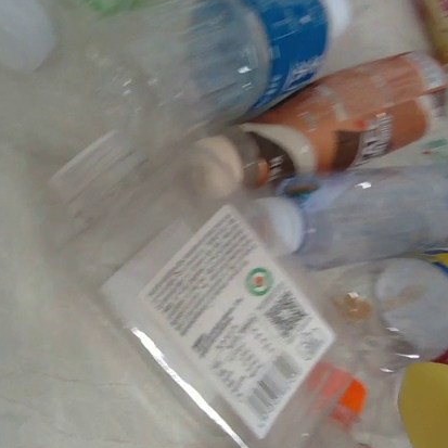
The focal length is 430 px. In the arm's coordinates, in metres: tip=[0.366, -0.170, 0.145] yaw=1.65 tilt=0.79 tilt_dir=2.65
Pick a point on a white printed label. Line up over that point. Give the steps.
White printed label: pixel (221, 328)
Where the gripper would land: (60, 346)
Error right in the image ≈ 0.055 m
Error up in the image ≈ 0.009 m
Image right, in the arm's axes = (cos(yaw), sin(yaw)) = (cos(1.65), sin(1.65)) = (-0.079, 0.997)
Image up, in the arm's axes = (-sin(yaw), cos(yaw)) = (-0.997, -0.079)
Move = error right * image right + error up * image up = 0.055 * (-0.079, 0.997) + 0.009 * (-0.997, -0.079) = (-0.013, 0.054) m
New position = tip + move = (0.366, -0.170) + (-0.013, 0.054) = (0.353, -0.116) m
Length of the move = sqrt((-0.013)^2 + 0.054^2) = 0.056 m
Lined up before moving (within 0.02 m)? 0.056 >= 0.02, so no
